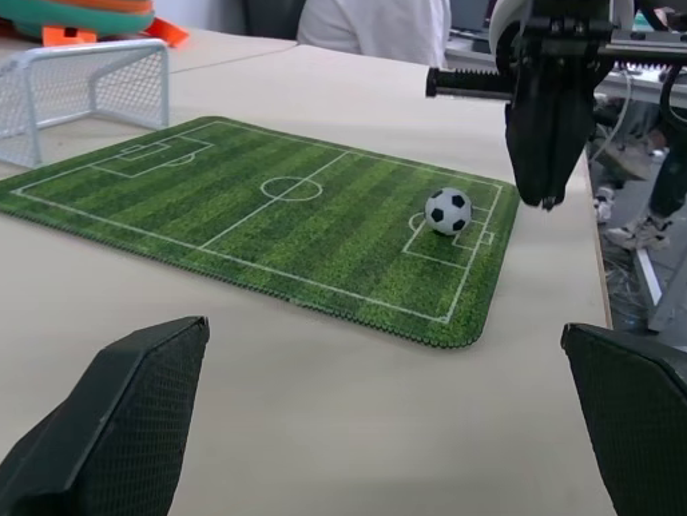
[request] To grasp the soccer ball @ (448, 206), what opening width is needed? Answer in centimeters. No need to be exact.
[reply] 2 cm.
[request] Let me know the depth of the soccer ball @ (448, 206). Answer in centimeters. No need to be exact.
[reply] 25 cm.
